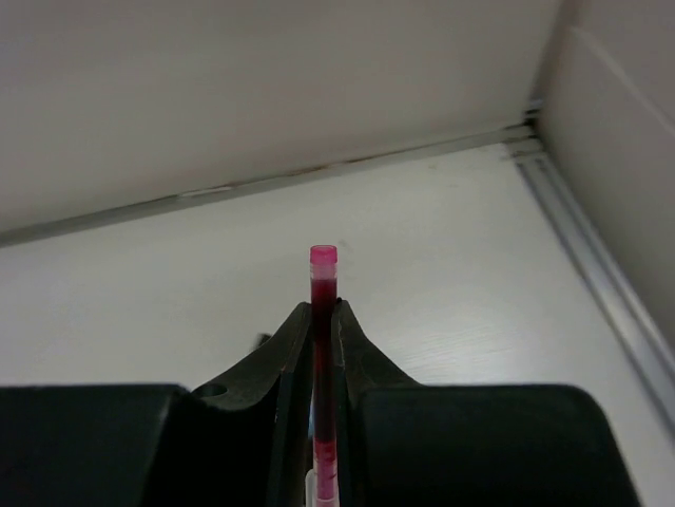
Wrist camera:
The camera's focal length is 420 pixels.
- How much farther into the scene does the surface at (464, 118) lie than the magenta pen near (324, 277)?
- 47.4 cm
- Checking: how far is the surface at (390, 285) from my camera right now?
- 50.9 cm
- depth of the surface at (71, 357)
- 50.3 cm
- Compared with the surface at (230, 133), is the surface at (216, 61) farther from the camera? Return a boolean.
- false
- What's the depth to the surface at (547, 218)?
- 54.0 cm
